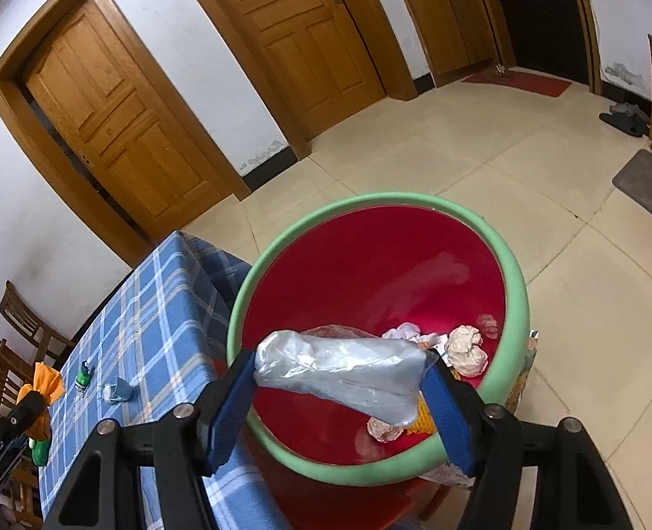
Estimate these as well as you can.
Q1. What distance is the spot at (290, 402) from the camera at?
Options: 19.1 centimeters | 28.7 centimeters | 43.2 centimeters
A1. 28.7 centimeters

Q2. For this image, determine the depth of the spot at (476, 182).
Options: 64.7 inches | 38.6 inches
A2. 38.6 inches

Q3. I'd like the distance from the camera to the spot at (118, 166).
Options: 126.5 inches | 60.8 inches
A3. 60.8 inches

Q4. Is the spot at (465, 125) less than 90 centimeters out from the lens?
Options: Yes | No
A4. No

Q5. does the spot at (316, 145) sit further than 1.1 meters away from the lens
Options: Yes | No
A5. Yes

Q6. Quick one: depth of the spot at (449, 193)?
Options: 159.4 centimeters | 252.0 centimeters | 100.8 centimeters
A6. 100.8 centimeters

